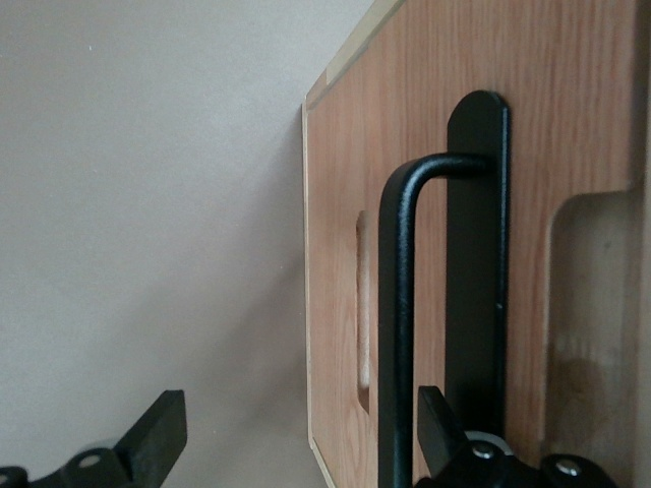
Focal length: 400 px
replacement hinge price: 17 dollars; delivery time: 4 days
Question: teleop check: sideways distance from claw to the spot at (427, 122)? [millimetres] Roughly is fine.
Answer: Best guess: 52mm right.

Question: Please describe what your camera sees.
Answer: A wood-grain panel with a black pull handle and rounded cutouts fills the right side of the view. A plain grey surface with soft shadows takes up the left. The black fingers of the gripper reach in from the bottom edge.

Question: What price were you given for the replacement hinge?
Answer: 17 dollars

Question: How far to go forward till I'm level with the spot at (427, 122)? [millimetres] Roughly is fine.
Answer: Approximately 12mm.

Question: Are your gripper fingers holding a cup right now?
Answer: No, no cup is visible.

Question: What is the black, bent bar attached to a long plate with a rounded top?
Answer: It is a pull handle.

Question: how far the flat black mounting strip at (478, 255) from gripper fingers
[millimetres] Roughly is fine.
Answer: Around 87mm, I'd say.

